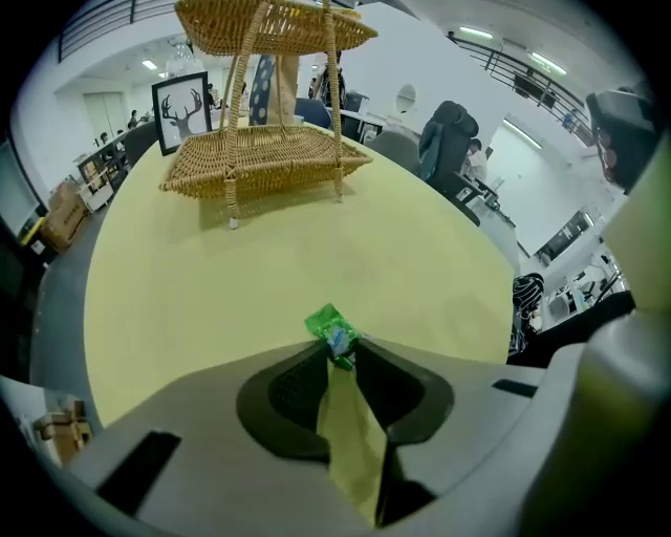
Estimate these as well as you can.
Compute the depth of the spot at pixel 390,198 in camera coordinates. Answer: Depth: 258 mm.
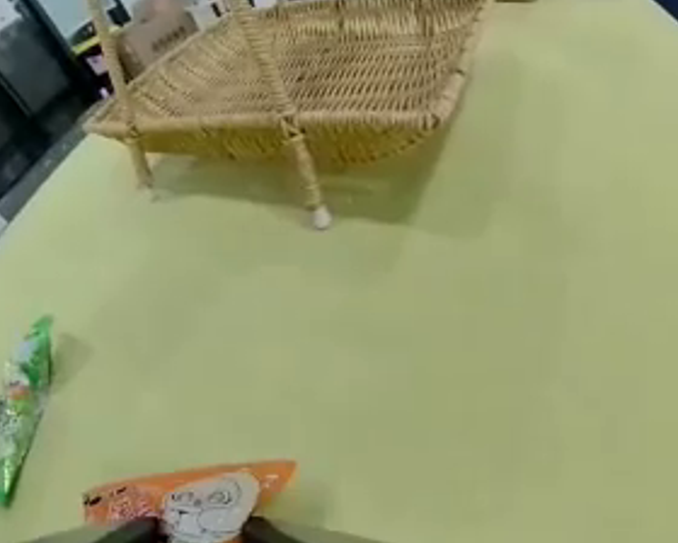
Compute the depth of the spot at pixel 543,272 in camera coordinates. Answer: Depth: 205 mm.
